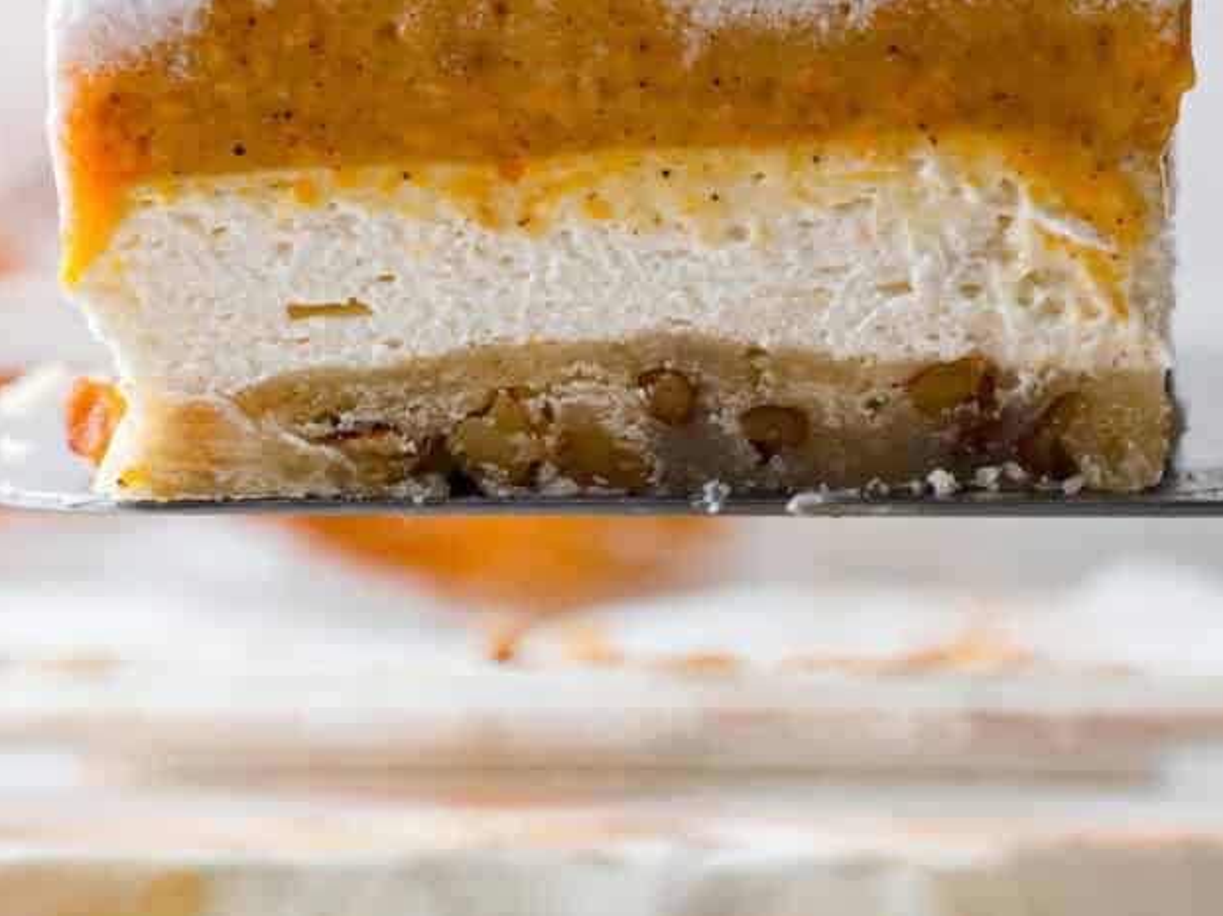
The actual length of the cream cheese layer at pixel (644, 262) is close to 6.8cm.
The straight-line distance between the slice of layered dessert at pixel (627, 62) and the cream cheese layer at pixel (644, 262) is 1.3cm.
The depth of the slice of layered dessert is 32.8cm.
